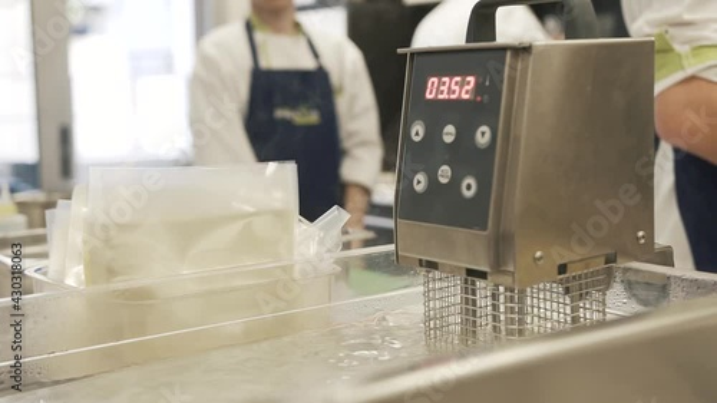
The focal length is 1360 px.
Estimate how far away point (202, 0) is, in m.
3.92
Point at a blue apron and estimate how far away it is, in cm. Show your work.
Pixel: (297, 128)
Opposite edges: (248, 20), (326, 210)
Apparent size = sqrt((326 - 248)^2 + (210 - 20)^2) = 205 px
True size ≈ 46.2 cm
Distance = focal length * true size / apparent size = 1360 * 46.2 / 205 = 306.5 cm
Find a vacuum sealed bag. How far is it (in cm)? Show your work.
Pixel: (187, 220)
Opposite edges: (83, 231), (296, 205)
Apparent size = sqrt((296 - 83)^2 + (231 - 205)^2) = 215 px
True size ≈ 23.8 cm
Distance = focal length * true size / apparent size = 1360 * 23.8 / 215 = 150.5 cm
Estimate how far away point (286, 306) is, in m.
1.51
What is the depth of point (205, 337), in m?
1.46
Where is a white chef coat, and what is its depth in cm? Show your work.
Pixel: (278, 55)
Opposite edges: (191, 81), (377, 114)
Apparent size = sqrt((377 - 191)^2 + (114 - 81)^2) = 189 px
True size ≈ 42.8 cm
Distance = focal length * true size / apparent size = 1360 * 42.8 / 189 = 308.0 cm
